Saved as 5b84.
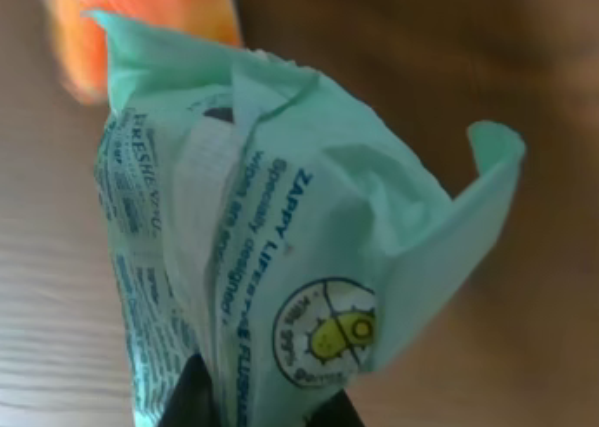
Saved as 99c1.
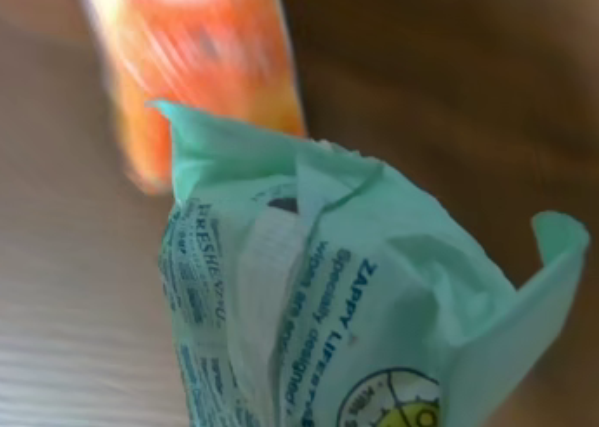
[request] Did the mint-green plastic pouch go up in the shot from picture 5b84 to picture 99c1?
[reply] No.
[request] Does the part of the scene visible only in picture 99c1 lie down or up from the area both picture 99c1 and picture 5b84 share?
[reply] Up.
